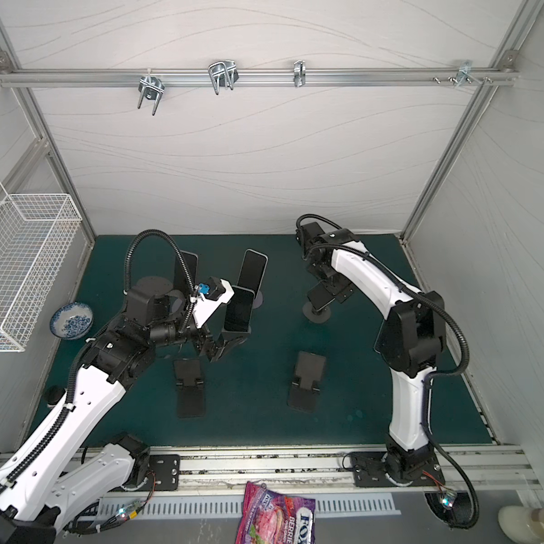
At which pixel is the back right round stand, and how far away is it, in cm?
(320, 316), 103.1 cm
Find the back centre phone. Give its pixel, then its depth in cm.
(254, 264), 97.2 cm
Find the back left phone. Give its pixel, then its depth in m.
(185, 270), 0.551 m
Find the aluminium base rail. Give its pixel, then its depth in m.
(313, 469), 0.769 m
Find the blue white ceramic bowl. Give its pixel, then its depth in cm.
(78, 317), 99.8 cm
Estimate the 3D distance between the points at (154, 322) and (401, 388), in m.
0.458
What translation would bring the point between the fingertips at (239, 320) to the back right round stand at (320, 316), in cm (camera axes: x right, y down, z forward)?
25.4, 4.5, 36.3
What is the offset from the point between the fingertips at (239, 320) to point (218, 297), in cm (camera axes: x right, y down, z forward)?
-3.6, -5.6, -9.9
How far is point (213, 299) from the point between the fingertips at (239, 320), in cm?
12.0
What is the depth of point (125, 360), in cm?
48.8
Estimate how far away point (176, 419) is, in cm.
83.7
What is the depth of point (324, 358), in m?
0.810
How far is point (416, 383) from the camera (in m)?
0.581
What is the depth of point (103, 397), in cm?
45.9
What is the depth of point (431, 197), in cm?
112.0
